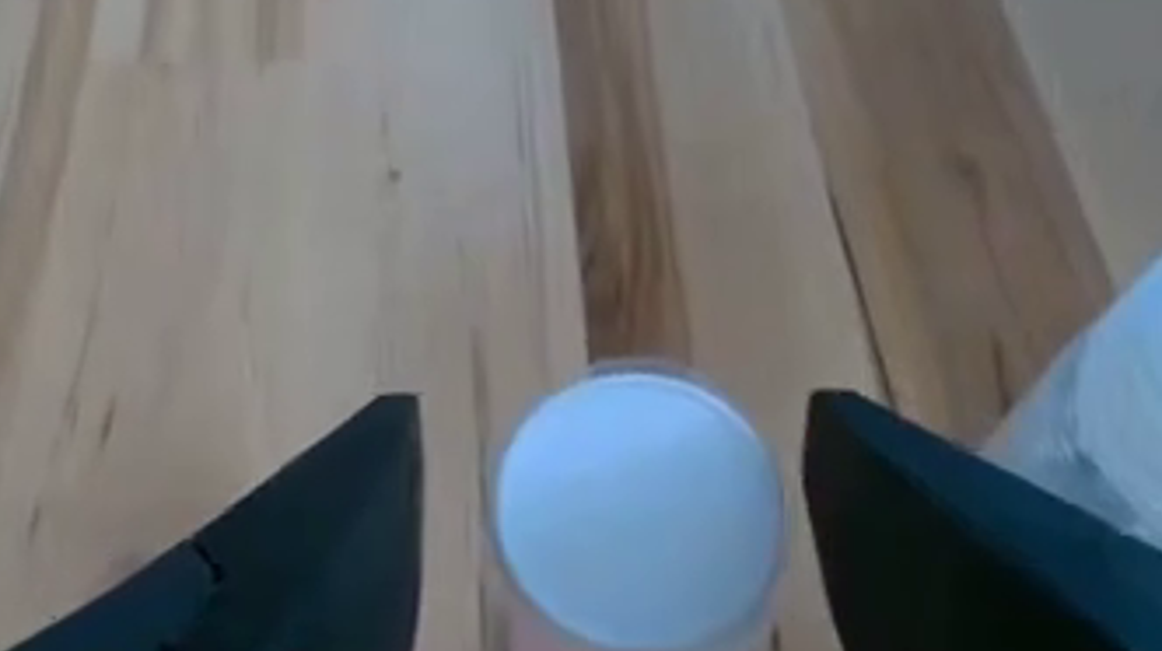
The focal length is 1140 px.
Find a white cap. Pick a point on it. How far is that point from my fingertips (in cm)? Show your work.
Where the fingertips would meet: pixel (638, 441), depth: about 10.9 cm
White cap: pixel (638, 498), depth: about 10.0 cm
Forward = object depth - fingertip depth = 10.0 - 10.9 = -0.9 cm
Right of the fingertips: about -0.1 cm
Down from the fingertips: about 0.4 cm
Distance = sqrt(forward^2 + right^2 + down^2) = sqrt((-0.9)^2 + (-0.1)^2 + 0.4^2) = 1.0 cm
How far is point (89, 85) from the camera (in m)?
0.204
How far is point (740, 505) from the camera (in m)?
0.100
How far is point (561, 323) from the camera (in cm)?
17.9
